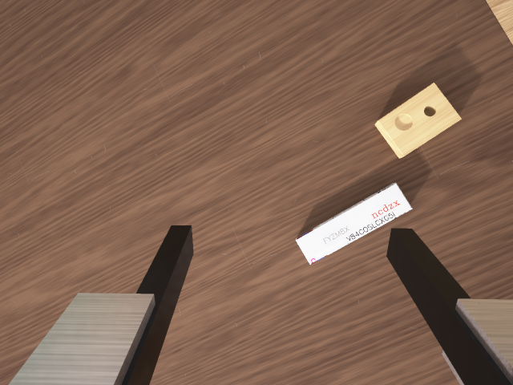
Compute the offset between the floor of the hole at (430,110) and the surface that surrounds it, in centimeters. 1.4 centimetres.
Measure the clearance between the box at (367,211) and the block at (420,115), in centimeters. 2.6 centimetres.
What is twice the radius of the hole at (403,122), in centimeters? 1.7 centimetres.
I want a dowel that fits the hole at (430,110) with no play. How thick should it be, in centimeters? 1.1 centimetres.
